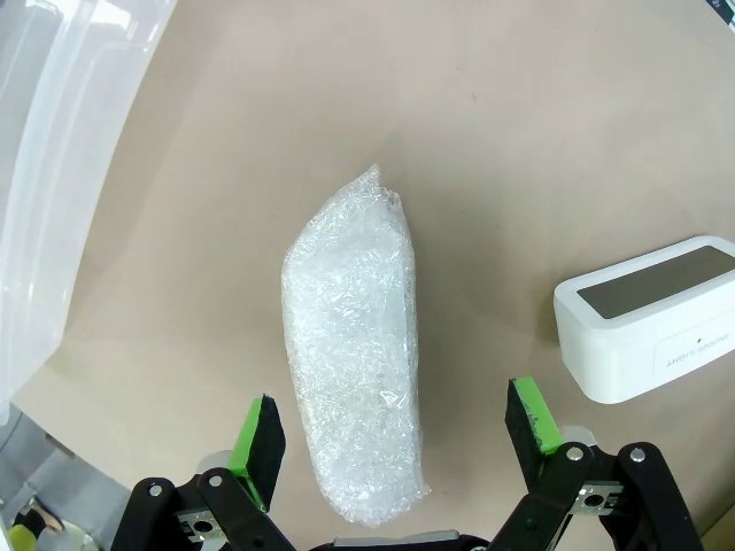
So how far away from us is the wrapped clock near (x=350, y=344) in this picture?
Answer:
It's about 17.1 centimetres away.
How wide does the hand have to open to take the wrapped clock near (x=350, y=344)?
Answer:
5.8 centimetres
